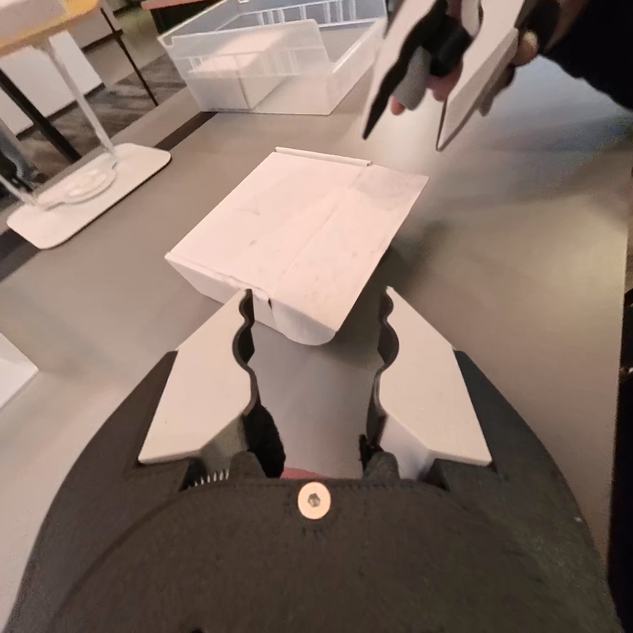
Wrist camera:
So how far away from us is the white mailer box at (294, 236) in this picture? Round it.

0.19 metres

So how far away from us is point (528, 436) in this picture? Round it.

0.06 metres

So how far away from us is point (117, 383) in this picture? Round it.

0.22 metres

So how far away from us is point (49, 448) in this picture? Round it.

0.20 metres

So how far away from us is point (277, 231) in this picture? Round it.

0.20 metres

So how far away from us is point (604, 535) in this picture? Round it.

0.13 metres

